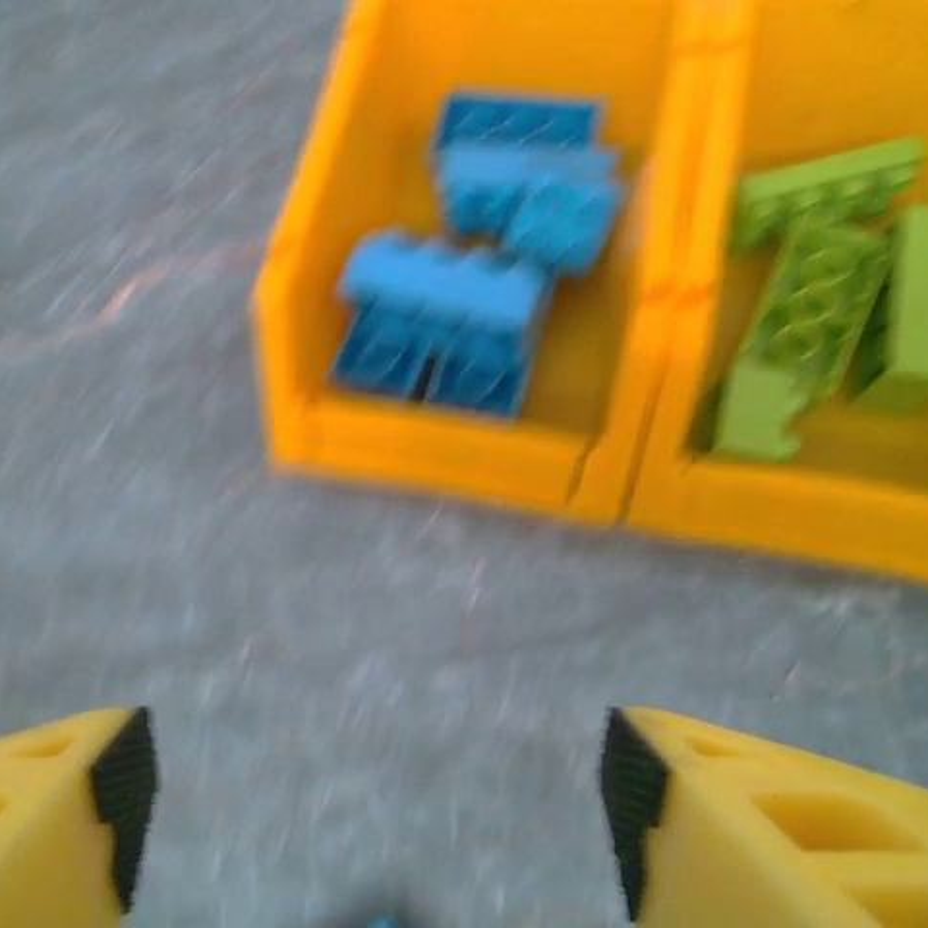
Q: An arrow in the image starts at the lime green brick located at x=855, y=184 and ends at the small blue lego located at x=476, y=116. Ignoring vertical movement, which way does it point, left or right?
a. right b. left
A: b. left
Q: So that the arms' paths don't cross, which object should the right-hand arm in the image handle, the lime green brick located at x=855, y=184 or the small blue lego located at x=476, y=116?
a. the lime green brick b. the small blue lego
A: a. the lime green brick
